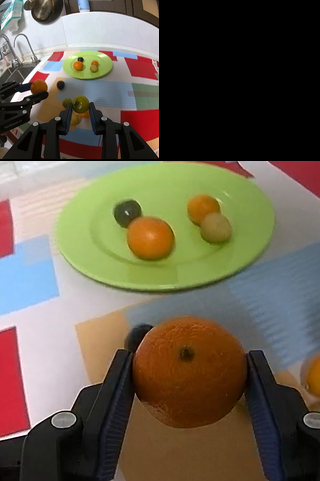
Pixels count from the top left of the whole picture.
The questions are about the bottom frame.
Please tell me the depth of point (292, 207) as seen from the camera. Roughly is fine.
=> 334 millimeters
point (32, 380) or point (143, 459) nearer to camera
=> point (143, 459)
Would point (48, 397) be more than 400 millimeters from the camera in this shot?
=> no
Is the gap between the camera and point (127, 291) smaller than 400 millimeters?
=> yes
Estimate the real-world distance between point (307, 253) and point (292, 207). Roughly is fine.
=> 81 millimeters
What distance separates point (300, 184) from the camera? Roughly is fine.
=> 366 millimeters
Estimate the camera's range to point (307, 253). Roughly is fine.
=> 286 millimeters
